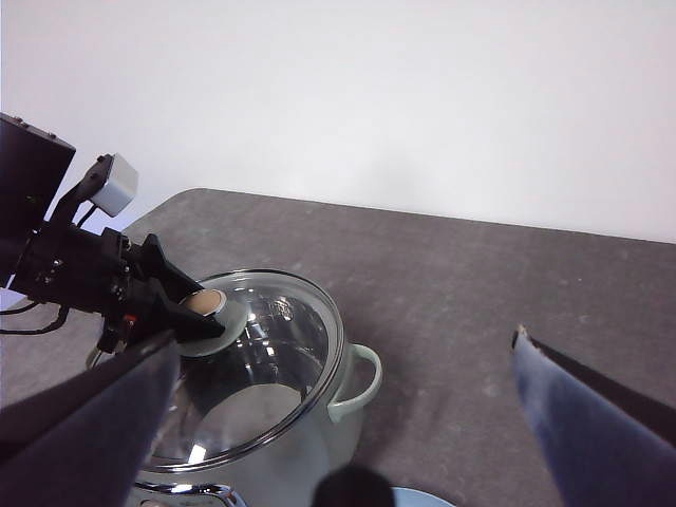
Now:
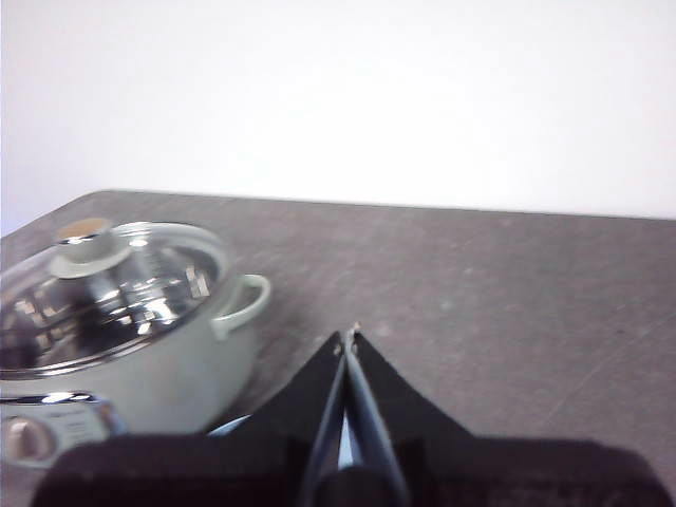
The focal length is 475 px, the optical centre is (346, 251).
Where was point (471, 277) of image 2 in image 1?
[586, 326]
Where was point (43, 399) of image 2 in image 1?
[177, 489]
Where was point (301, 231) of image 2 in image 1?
[394, 252]
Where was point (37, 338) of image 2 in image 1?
hidden
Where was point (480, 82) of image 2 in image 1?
[606, 101]
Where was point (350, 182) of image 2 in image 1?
[445, 195]
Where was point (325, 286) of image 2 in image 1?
[424, 325]
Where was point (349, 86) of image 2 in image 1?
[451, 98]
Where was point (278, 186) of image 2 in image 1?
[367, 195]
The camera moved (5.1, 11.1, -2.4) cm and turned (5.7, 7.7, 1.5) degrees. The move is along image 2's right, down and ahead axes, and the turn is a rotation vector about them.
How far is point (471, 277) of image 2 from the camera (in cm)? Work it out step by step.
Same point in image 1: (586, 326)
Lens distortion: small
Corrected for the turn = (586, 326) rotated by (-5.7, -7.7, -1.5) degrees = (517, 364)
Disparity in y = 364 - 277 = 87 px
Pixels from centre = 364 - 251 = 113 px
Depth = (focal length * move down - pixels from centre * move ahead) / disparity = (475 * 11.1 - 113 * (-2.4)) / 87 = (5272.5 - (-271.2)) / 87 = 5543.7 / 87 = 63.7 cm
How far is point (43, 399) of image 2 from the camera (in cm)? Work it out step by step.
Same point in image 1: (177, 489)
Lens distortion: small
Corrected for the turn = (177, 489) rotated by (-5.7, -7.7, -1.5) degrees = (96, 575)
Disparity in y = 575 - 399 = 176 px
Pixels from centre = 575 - 251 = 324 px
Depth = (focal length * move down - pixels from centre * move ahead) / disparity = (475 * 11.1 - 324 * (-2.4)) / 176 = (5272.5 - (-777.6)) / 176 = 6050.1 / 176 = 34.4 cm
